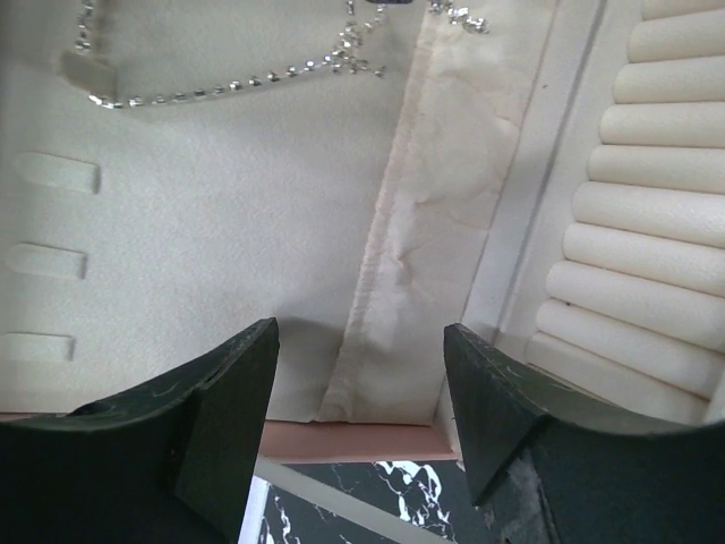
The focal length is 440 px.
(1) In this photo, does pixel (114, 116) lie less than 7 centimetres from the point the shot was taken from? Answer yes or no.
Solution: no
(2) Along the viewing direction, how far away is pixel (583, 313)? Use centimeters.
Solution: 15.2
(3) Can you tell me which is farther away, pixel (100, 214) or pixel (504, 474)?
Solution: pixel (100, 214)
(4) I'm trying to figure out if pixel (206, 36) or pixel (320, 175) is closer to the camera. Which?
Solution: pixel (206, 36)
